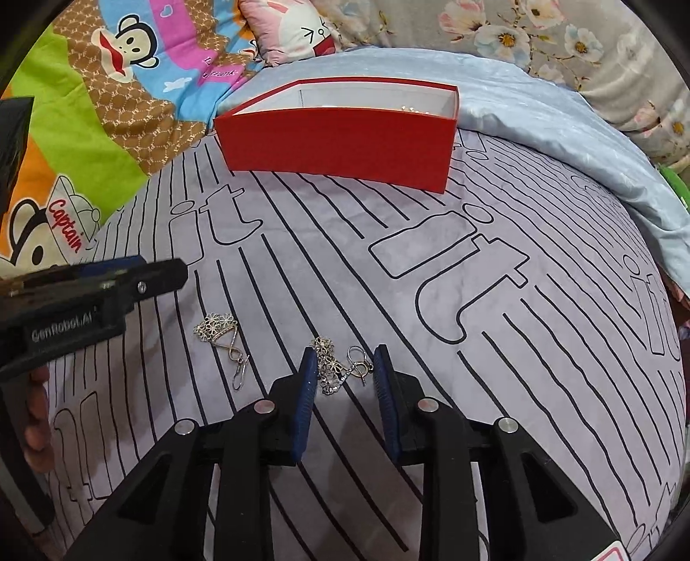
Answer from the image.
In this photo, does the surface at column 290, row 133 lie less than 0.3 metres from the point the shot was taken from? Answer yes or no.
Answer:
Yes
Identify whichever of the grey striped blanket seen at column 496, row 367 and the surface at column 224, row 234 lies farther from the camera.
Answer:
The surface at column 224, row 234
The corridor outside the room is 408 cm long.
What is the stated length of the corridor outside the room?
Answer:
The corridor outside the room is stated to be 408 cm long.
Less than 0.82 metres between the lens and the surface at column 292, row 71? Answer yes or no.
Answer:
Yes
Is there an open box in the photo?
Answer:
Yes, there is an open box in the photo.
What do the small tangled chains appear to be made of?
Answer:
Silver-coloured metal
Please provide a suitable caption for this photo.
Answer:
A robotic gripper is positioned over a small tangled chain on striped fabric, with a red box behind it.
